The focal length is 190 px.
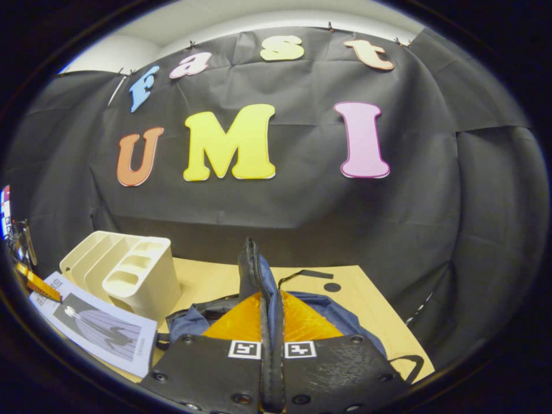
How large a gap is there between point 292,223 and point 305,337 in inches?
21.42

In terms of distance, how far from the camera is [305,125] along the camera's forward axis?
0.58 metres

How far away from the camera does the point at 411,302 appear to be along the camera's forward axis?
567 millimetres

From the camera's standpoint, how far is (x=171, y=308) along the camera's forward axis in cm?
36.9

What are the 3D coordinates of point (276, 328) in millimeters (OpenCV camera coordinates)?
(1, 74, 82)

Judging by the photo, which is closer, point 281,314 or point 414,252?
point 281,314

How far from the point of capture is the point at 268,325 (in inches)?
3.43

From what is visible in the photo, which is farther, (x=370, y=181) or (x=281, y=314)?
(x=370, y=181)

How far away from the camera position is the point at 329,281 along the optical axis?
0.57 m

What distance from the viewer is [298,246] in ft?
2.10

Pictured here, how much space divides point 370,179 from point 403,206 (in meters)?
0.17

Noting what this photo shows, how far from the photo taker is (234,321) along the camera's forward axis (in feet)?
0.29

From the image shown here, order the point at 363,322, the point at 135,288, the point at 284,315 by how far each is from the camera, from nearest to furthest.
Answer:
the point at 284,315
the point at 135,288
the point at 363,322

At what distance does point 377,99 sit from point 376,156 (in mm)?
265

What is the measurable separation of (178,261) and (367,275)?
773mm

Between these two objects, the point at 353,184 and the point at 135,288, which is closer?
the point at 135,288

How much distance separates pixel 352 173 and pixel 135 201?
2.999 ft

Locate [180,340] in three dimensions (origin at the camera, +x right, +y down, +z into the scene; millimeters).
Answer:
(-44, 68, 56)

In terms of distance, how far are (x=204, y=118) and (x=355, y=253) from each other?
82.4 cm

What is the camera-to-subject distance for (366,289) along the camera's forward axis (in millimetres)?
500

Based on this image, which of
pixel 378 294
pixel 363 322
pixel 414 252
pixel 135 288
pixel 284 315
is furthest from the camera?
pixel 414 252

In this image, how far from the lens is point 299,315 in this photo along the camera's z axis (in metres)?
0.10

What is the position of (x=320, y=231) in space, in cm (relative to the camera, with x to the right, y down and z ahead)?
(15.0, 9.0, 61.6)
